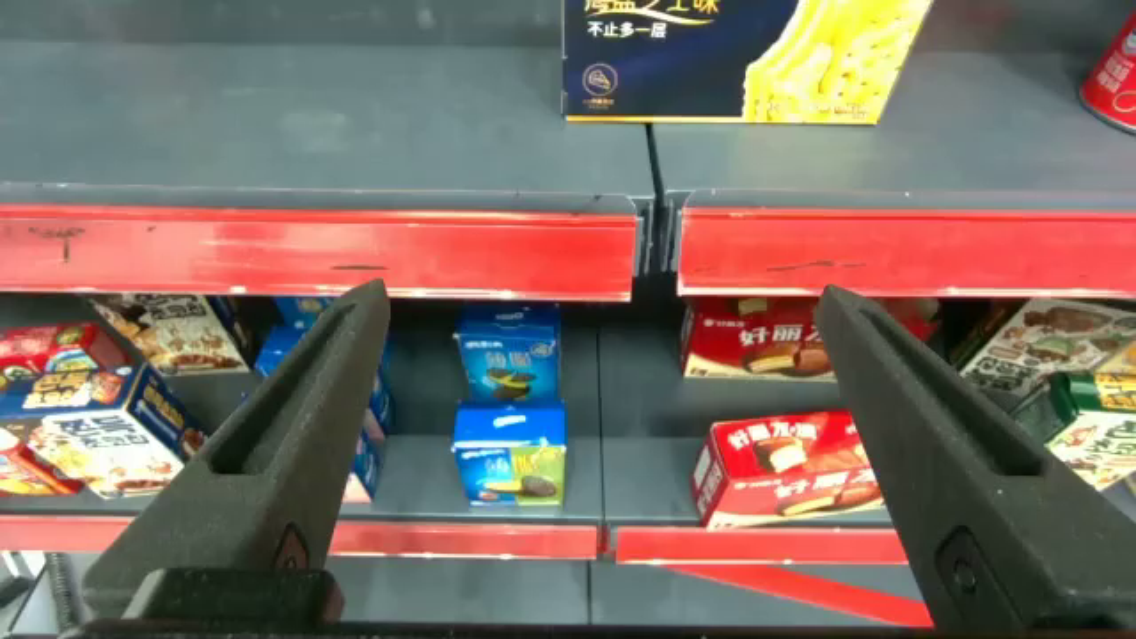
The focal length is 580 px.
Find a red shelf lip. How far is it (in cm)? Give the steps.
Pixel: (755, 251)
Endpoints: (906, 294), (907, 209)
Size in the image = sqrt((907 - 906)^2 + (294 - 209)^2) = 85 px
Real size: about 4.0 cm
Distance = focal length * real size / size in the image = 580 * 4.0 / 85 = 27.3 cm
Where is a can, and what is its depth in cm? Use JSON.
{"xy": [1110, 86], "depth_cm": 29.3}
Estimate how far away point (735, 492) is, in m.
0.50
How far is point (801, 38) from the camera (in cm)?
26.2
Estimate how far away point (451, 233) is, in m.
0.26
